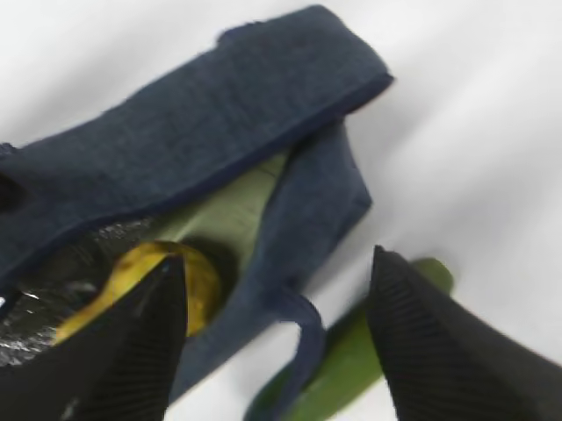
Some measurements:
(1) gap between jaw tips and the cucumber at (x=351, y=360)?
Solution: 17.7 centimetres.
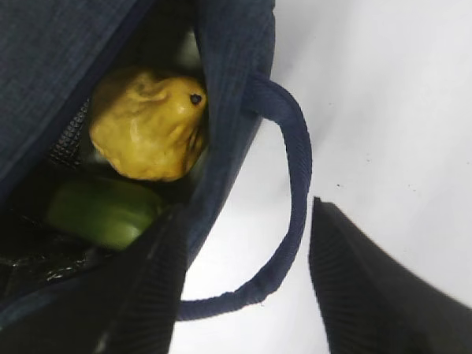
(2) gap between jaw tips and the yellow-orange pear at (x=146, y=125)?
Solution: 11.1 centimetres.
